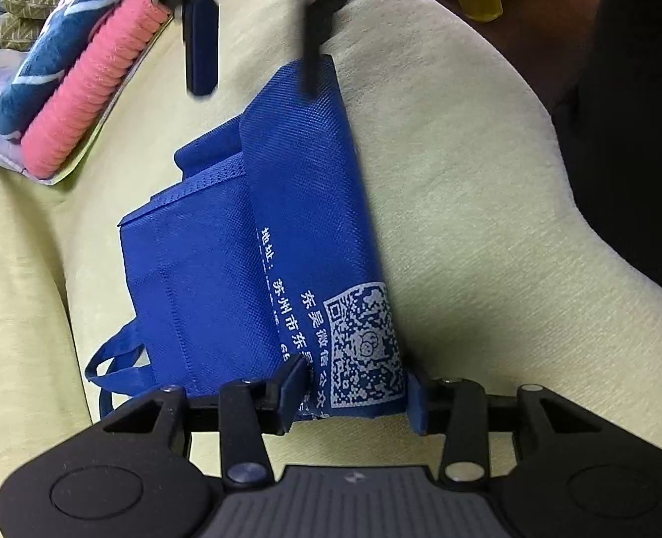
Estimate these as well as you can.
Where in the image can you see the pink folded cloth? (90, 84)
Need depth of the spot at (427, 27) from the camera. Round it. 19 cm.
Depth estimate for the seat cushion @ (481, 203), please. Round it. 16 cm.
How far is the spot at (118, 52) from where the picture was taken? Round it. 46 cm.
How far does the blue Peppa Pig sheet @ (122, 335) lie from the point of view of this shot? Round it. Blue Peppa Pig sheet not visible.
